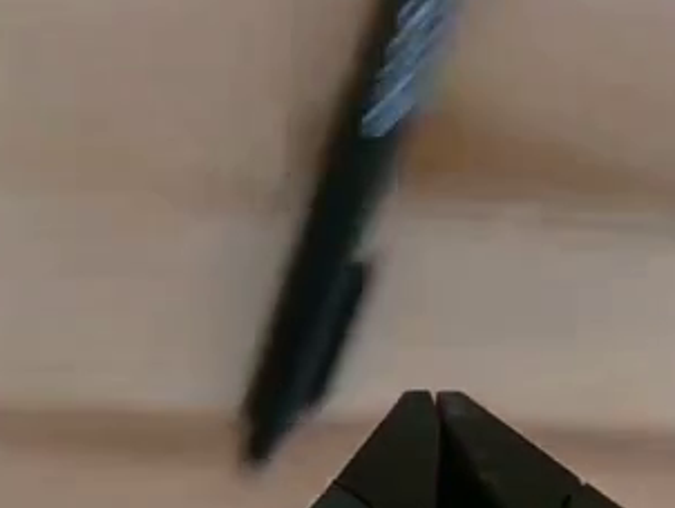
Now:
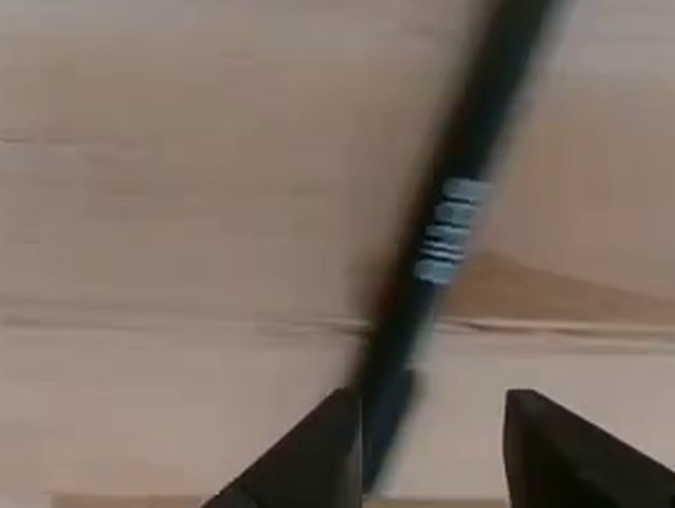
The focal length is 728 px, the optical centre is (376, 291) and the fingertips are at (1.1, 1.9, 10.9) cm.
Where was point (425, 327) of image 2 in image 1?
[377, 204]
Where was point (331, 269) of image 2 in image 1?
[262, 121]
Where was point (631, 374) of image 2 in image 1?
[609, 267]
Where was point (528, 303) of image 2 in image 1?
[497, 175]
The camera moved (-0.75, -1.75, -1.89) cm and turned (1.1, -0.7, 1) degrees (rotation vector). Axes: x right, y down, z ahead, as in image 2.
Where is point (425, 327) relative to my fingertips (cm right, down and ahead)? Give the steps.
In image 1: (377, 204)
Lens distortion: small
With the camera's turn undone = (377, 204) rotated by (-1.1, 0.7, -1) degrees = (384, 218)
Shift in y = 218 - 327 = -109 px
Pixels from centre = 218 - 291 = -73 px
Depth = (focal length · move down - pixels from centre · move ahead) / shift = (728 · (-1.75) - (-73) · (-1.89)) / (-109) = (-1274 - 137.97) / (-109) = -1411.97 / (-109) = 13.0 cm
Right of the camera = (x - centre x) · depth / focal length = (425 - 376) · 13.0 / 728 = 0.9 cm
Down from the camera = (y - centre y) · depth / focal length = (327 - 291) · 13.0 / 728 = 0.6 cm
Offset = (right, down, depth) - fingertips = (0.9, 0.6, 13.0) - (1.1, 1.9, 10.9) = (-0.2, -1.3, 2.1) cm
Is that point where the fingertips would close? no
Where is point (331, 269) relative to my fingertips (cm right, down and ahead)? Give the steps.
In image 1: (262, 121)
Lens distortion: small
With the camera's turn undone = (262, 121) rotated by (-1.1, 0.7, -1) degrees = (269, 138)
Shift in y = 138 - 269 = -131 px
Pixels from centre = 138 - 291 = -153 px
Depth = (focal length · move down - pixels from centre · move ahead) / shift = (728 · (-1.75) - (-153) · (-1.89)) / (-131) = (-1274 - 289.17) / (-131) = -1563.17 / (-131) = 11.9 cm
Right of the camera = (x - centre x) · depth / focal length = (331 - 376) · 11.9 / 728 = -0.7 cm
Down from the camera = (y - centre y) · depth / focal length = (269 - 291) · 11.9 / 728 = -0.4 cm
Offset = (right, down, depth) - fingertips = (-0.7, -0.4, 11.9) - (1.1, 1.9, 10.9) = (-1.8, -2.3, 1.0) cm
Is that point where the fingertips would close? no
